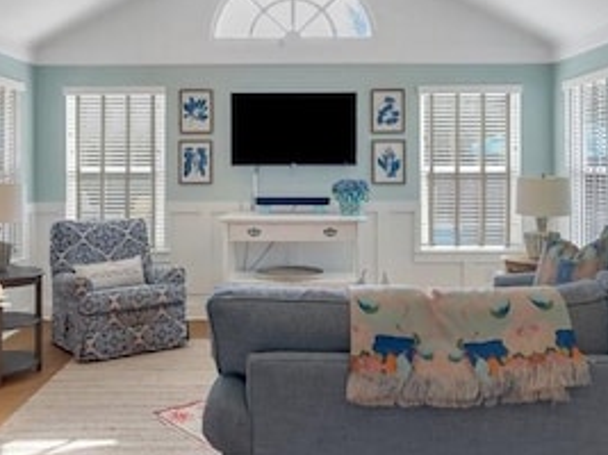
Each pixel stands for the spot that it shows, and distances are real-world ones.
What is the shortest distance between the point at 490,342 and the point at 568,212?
10.7 ft

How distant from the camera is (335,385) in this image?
2.23 meters

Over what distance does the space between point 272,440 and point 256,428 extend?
0.19 feet

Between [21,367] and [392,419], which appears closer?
[392,419]

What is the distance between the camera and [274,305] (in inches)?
90.2

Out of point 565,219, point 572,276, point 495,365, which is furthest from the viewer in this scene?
point 565,219

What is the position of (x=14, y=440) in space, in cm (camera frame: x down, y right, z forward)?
(101, -140, 358)

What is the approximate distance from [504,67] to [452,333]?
15.1ft

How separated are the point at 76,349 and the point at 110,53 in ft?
8.75

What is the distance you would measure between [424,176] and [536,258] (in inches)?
57.7

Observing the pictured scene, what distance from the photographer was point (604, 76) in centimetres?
525

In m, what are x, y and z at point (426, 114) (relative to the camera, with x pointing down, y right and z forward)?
(-1.01, 1.09, 6.35)

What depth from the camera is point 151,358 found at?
197 inches

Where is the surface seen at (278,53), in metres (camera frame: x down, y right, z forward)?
(-1.54, -0.22, 6.22)

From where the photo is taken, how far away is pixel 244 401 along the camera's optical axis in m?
2.26

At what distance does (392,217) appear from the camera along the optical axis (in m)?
6.40

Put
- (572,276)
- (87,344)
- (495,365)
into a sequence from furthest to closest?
(87,344) > (572,276) > (495,365)

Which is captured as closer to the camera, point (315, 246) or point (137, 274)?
point (137, 274)

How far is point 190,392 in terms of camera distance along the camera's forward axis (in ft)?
14.2

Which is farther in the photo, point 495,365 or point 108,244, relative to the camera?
point 108,244

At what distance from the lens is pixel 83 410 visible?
13.1 ft

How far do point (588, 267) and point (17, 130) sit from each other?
451 cm

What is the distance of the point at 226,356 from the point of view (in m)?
2.32
